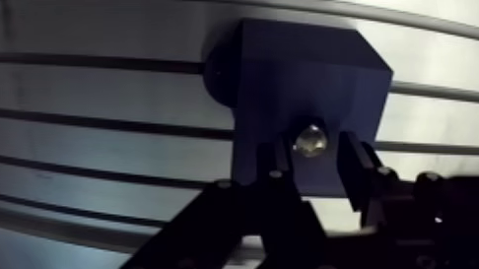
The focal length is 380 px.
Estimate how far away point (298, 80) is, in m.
0.175
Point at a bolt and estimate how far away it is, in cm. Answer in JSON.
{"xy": [310, 144], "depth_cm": 18.2}
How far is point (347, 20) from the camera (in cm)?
23.2
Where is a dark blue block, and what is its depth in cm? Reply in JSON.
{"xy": [314, 73], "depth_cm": 17.3}
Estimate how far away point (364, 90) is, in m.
0.177
